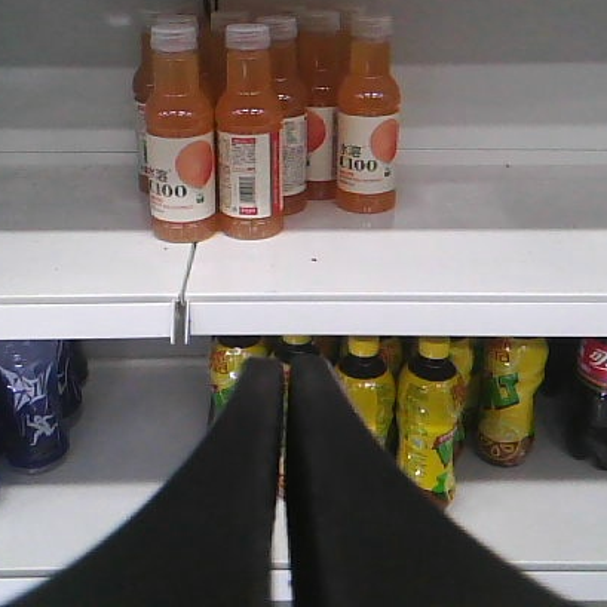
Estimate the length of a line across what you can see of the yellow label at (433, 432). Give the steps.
Physical size: about 5.5 cm
Edges: (400, 431), (456, 433)
Size in the image = sqrt((456 - 400)^2 + (433 - 431)^2) = 56 px
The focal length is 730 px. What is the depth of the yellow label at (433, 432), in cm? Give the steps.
Depth = focal length * physical size / size in the image = 730 * 5.5 / 56 = 71.7 cm
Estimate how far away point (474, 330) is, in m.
0.608
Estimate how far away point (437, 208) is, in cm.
77.8
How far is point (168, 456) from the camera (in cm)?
86.5
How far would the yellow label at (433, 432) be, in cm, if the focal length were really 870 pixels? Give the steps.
Depth = focal length * physical size / size in the image = 870 * 5.5 / 56 = 85.4 cm
